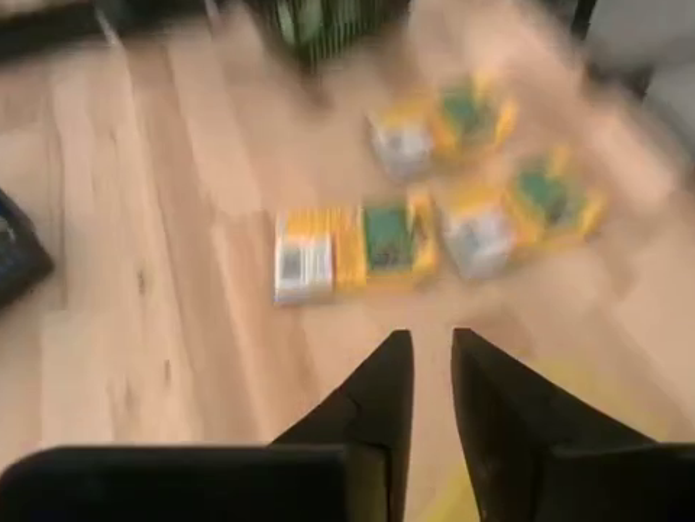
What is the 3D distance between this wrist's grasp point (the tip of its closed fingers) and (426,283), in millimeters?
227

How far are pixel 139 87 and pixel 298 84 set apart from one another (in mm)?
162

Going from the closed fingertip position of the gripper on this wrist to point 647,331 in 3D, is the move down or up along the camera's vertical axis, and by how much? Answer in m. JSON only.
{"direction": "down", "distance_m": 0.026}

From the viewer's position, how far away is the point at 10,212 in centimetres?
34.7

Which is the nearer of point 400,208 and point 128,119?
point 400,208

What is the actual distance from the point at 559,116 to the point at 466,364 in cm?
38.4

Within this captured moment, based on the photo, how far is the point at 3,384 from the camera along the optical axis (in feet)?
1.098

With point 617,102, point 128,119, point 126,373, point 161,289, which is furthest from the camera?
point 128,119

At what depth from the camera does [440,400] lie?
288 millimetres

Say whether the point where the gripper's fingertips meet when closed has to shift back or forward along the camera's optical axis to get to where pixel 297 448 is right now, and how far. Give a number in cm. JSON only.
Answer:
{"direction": "back", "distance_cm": 7.2}

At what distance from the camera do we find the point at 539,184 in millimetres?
353

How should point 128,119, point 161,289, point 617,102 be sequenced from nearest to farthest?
point 161,289, point 617,102, point 128,119

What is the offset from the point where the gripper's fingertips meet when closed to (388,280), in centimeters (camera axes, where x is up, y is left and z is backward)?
(0.7, -0.9, -21.9)

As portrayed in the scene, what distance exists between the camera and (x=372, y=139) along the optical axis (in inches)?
15.86

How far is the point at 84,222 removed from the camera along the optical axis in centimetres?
40.3

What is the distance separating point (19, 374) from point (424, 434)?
0.904ft

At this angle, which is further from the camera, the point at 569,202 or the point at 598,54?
the point at 598,54

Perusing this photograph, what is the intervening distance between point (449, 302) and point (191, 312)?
0.601ft

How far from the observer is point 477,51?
18.07 inches

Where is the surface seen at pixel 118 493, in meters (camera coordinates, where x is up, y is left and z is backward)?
(-0.018, 0.017, -0.037)

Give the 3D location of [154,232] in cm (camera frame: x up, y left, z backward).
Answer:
(2.2, 15.2, -38.8)

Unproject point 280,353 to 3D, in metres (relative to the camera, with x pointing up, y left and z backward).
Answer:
(-0.062, 0.044, -0.320)

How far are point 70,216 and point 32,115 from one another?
0.151 meters

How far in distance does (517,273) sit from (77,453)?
1.059 feet

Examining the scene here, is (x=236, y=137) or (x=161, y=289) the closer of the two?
(x=161, y=289)

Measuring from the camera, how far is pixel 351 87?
45.2 centimetres

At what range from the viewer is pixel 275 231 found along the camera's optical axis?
1.228 ft
